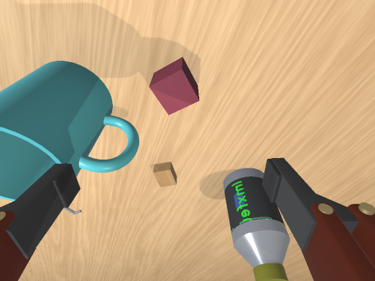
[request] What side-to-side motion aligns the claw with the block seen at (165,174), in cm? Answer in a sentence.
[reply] The off-center distance of the block seen at (165,174) from the gripper centerline is 1.8 centimeters to the left.
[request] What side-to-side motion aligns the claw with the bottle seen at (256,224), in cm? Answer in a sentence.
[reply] The off-center distance of the bottle seen at (256,224) from the gripper centerline is 8.2 centimeters to the right.
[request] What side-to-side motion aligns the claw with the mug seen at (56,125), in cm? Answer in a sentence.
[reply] The off-center distance of the mug seen at (56,125) from the gripper centerline is 7.4 centimeters to the left.
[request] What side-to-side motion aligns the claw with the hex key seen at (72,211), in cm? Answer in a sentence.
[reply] The off-center distance of the hex key seen at (72,211) from the gripper centerline is 17.9 centimeters to the left.
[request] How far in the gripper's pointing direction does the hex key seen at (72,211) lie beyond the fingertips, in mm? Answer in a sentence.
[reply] The along-axis distance from the fingertips to the hex key seen at (72,211) works out to 146 millimeters.
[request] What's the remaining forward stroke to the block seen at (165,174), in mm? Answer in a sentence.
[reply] In the gripper's forward direction, the gap from the tips to the block seen at (165,174) measures 114 millimeters.
